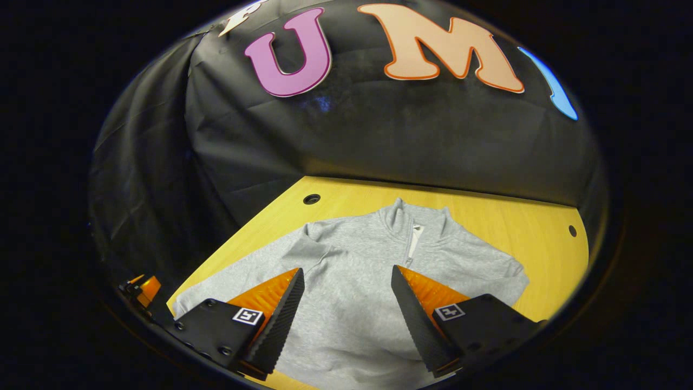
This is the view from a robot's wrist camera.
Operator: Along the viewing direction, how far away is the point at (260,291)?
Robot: About 9.5 cm.
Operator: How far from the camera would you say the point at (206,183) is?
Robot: About 60.7 cm.
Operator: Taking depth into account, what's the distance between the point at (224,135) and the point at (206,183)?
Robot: About 30.0 cm.
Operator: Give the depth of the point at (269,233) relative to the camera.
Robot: About 42.3 cm.
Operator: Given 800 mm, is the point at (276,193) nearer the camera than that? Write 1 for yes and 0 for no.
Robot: 1
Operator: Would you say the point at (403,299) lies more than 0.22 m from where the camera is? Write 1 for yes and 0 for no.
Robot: 0
